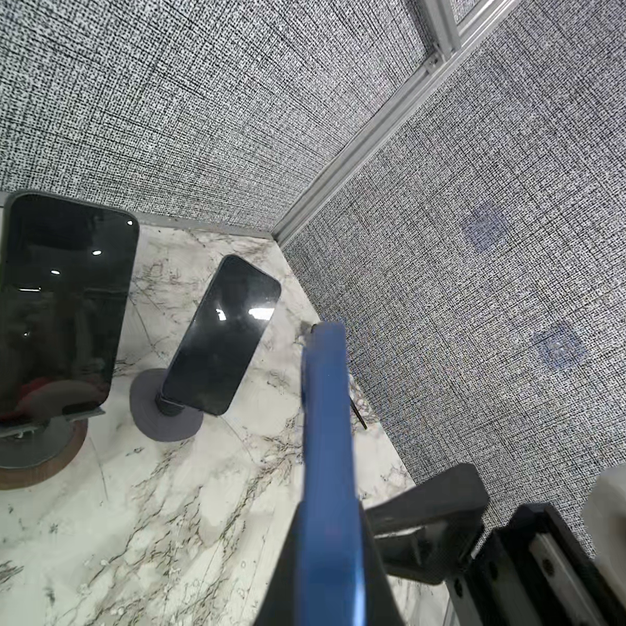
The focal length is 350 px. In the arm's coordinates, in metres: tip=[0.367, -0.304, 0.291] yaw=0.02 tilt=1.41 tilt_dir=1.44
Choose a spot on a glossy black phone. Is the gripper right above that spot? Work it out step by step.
Glossy black phone: at (66, 255)
Spot straight below the gripper: below the image
Gap right in the image ≈ -0.106 m
Gap up in the image ≈ 0.153 m
Image right, in the arm's axes = (cos(yaw), sin(yaw)) = (cos(0.02), sin(0.02)) = (1.000, 0.020)
Image up, in the arm's axes = (-sin(yaw), cos(yaw)) = (-0.020, 1.000)
Move = gap right × image right + gap up × image up = -0.106 × (1.000, 0.020) + 0.153 × (-0.020, 1.000) = (-0.109, 0.151) m
Target = tip + move = (0.367, -0.304) + (-0.109, 0.151) = (0.258, -0.153) m
Distance to move = √((-0.109)² + 0.151²) = 0.186 m
Lined up (within 0.02 m)? 0.186 ≥ 0.02, so no
